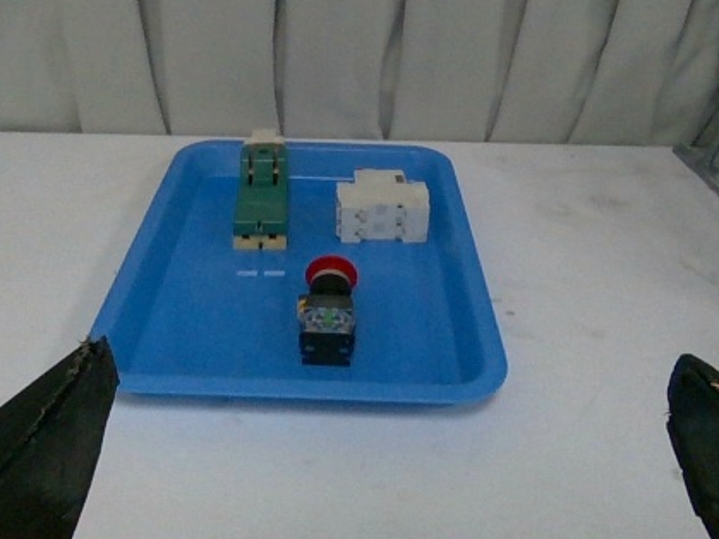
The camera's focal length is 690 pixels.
[request] Work out how far left or right the blue tray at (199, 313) is from the claw.
[reply] left by 96 millimetres
[request] The blue tray is how far from the camera?
[reply] 507 millimetres
